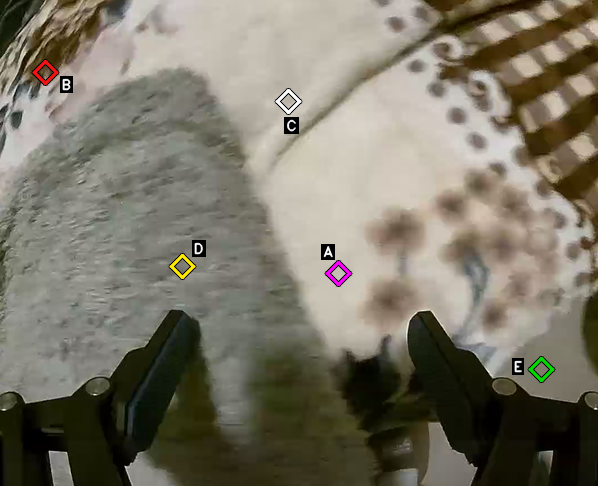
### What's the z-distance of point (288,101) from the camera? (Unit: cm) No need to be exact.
roughly 23 centimeters

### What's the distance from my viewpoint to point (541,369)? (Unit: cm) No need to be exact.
roughly 61 centimeters

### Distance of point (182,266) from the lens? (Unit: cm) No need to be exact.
roughly 14 centimeters

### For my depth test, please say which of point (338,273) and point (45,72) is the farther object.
point (45,72)

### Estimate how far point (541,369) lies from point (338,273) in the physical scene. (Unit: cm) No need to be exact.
roughly 72 centimeters

